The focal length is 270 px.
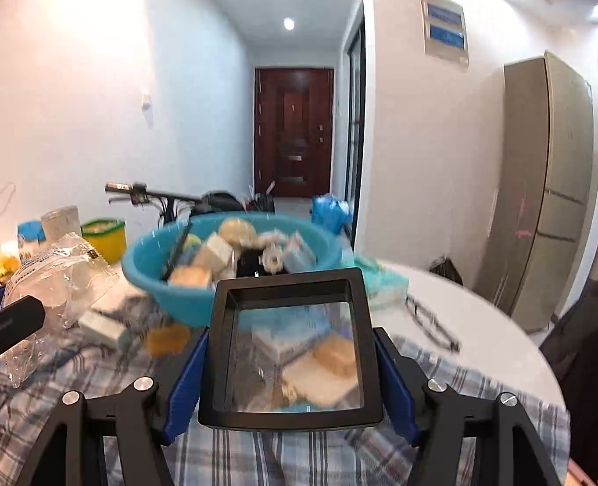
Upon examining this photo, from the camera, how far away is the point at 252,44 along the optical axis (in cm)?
309.7

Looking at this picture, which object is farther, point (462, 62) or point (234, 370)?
point (462, 62)

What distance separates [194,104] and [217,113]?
538 millimetres

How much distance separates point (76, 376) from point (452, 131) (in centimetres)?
190.0

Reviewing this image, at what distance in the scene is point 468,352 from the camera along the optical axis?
322mm

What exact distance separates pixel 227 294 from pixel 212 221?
47.0 cm

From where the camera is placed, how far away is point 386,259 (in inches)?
67.45

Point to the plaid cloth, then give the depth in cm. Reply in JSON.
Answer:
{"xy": [245, 472], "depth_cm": 17.0}

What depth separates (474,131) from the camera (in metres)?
1.359

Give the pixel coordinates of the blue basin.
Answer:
(144, 275)

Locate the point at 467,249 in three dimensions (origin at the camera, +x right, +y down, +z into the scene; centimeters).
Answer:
(119.3, 2.7, 165.0)

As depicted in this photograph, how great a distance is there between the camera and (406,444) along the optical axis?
19.5cm

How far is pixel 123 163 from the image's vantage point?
3.549 feet

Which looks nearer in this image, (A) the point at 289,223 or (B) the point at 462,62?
(A) the point at 289,223

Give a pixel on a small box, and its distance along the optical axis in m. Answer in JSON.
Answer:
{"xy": [102, 330], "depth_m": 0.277}

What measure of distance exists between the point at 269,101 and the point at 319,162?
4.101 ft

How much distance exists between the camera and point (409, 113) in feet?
4.495

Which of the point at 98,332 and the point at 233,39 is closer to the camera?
the point at 98,332

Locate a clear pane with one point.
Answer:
(293, 345)

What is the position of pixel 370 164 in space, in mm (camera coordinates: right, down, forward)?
(426, -468, 1513)

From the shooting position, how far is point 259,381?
9.0 centimetres
